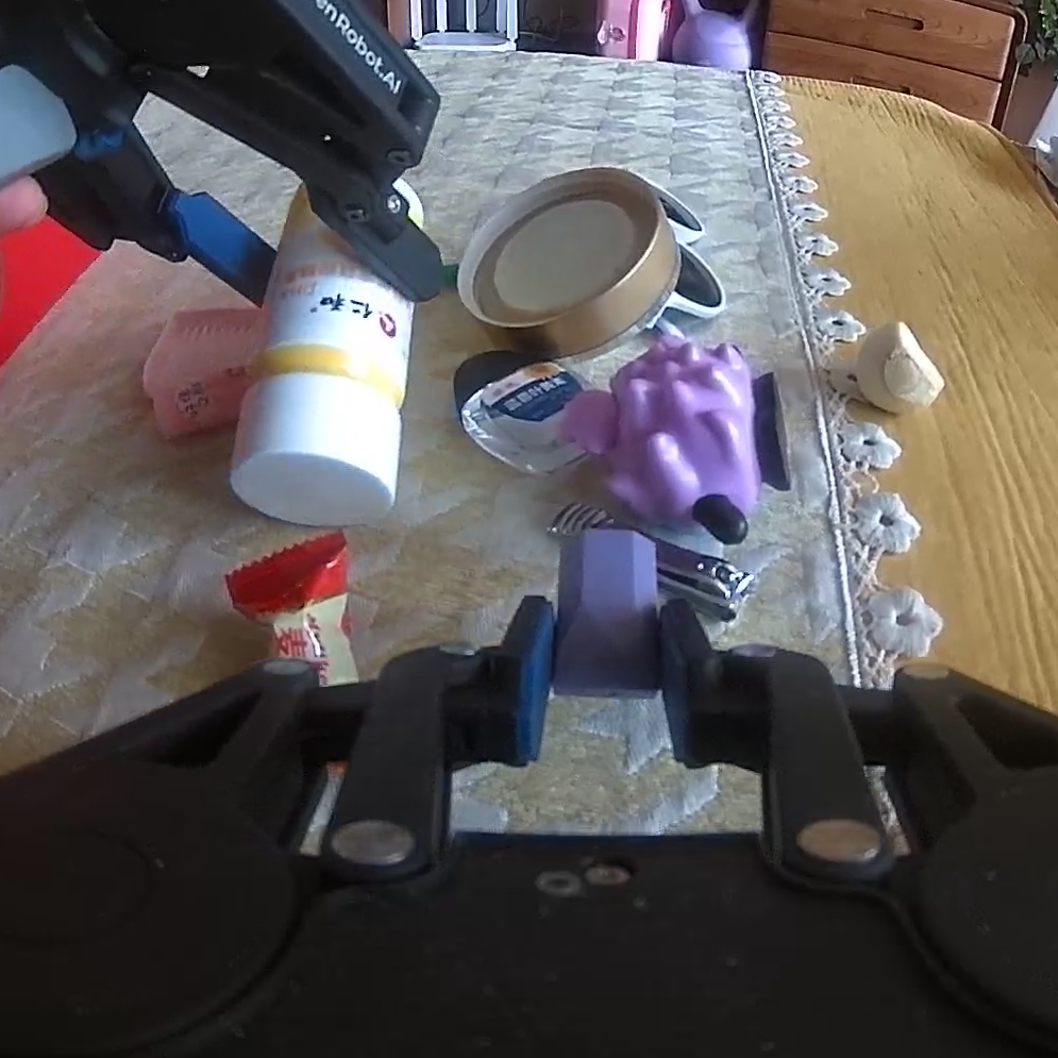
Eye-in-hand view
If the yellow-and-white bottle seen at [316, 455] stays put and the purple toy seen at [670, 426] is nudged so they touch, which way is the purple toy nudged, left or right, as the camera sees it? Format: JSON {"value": "left"}
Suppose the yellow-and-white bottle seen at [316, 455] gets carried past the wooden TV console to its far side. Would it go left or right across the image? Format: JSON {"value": "right"}
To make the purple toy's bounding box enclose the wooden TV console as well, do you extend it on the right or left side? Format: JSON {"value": "right"}
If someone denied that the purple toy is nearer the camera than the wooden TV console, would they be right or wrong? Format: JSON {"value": "wrong"}
